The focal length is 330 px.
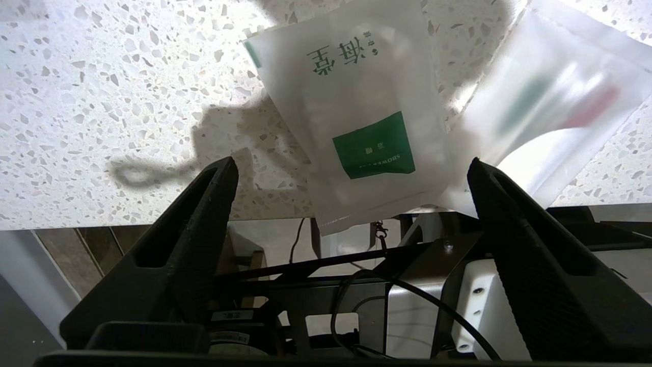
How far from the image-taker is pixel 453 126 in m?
0.157

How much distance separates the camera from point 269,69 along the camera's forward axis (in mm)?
137

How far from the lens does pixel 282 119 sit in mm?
151

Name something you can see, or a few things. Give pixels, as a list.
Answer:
- green label (368,131)

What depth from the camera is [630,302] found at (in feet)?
0.237

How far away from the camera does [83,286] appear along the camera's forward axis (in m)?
0.569

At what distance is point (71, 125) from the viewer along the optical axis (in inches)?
5.80

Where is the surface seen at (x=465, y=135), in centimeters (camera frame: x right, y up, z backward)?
(6.7, 2.5, -15.9)

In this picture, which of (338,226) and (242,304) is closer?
(338,226)

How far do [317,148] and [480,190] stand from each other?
2.77 inches

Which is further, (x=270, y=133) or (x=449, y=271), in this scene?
(x=449, y=271)

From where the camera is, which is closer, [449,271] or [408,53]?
[408,53]

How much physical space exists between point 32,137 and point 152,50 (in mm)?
74

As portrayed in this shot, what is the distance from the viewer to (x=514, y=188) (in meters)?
0.110

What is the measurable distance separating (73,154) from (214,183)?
0.093m

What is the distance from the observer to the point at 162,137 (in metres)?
0.152

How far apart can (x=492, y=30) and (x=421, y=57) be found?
30 mm

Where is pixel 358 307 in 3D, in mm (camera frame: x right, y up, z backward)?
(33, -118, -324)
